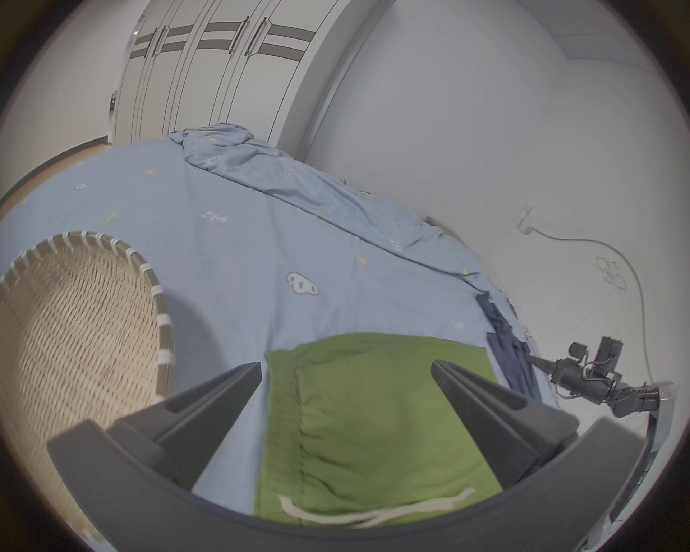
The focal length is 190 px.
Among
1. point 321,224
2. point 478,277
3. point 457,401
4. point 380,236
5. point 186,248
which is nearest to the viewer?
point 457,401

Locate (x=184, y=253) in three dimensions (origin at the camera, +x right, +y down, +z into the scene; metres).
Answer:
(-0.230, -0.032, 0.215)

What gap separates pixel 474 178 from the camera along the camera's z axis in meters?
1.263

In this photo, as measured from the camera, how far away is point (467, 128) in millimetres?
1026

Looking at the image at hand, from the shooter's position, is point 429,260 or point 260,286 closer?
point 260,286

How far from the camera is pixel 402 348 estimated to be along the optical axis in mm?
265

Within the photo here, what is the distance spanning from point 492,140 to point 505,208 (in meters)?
0.586

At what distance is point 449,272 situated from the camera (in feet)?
2.103

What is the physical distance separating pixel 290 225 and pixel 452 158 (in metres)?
1.497

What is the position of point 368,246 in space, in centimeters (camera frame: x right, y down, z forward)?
(6.2, -7.8, 49.8)

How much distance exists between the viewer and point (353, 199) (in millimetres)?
552

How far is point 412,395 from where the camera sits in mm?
203

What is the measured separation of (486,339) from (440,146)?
140.2 cm

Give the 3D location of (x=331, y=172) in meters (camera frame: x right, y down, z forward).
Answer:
(-0.109, -0.804, 1.347)

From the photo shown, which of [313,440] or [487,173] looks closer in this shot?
[313,440]

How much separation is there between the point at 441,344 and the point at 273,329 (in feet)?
0.962

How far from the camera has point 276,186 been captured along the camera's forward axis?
455mm

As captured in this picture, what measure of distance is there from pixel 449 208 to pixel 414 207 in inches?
12.85

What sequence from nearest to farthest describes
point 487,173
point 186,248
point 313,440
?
1. point 313,440
2. point 186,248
3. point 487,173

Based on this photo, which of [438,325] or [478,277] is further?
[478,277]

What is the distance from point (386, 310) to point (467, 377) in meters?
0.269

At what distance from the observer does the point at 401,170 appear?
4.253 ft

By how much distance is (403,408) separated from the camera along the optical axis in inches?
7.26
